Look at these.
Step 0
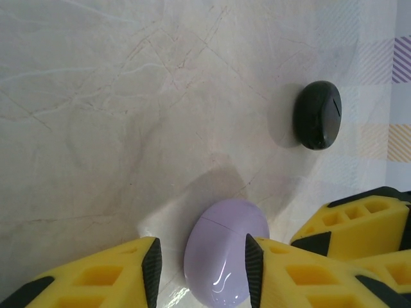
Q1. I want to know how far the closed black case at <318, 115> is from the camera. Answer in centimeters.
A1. 16.4 cm

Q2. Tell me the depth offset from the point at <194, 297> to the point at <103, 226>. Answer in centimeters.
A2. -3.6 cm

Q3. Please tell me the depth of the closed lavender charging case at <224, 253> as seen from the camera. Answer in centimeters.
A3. 10.0 cm

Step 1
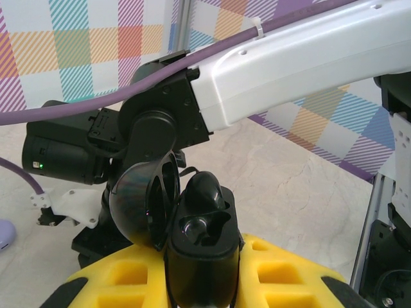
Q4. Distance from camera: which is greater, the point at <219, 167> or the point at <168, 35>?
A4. the point at <168, 35>

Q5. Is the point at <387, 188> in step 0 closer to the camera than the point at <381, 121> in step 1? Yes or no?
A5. yes

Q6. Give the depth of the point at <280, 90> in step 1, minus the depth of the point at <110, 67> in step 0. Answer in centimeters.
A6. 11.5 cm

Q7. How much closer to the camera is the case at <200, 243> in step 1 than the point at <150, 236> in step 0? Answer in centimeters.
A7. 2.7 cm

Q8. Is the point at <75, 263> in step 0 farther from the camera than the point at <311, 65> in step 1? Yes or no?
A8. no

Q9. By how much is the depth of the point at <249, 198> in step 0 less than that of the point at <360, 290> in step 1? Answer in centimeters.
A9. 24.7 cm

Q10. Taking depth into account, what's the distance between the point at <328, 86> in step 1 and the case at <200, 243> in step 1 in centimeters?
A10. 17.7 cm

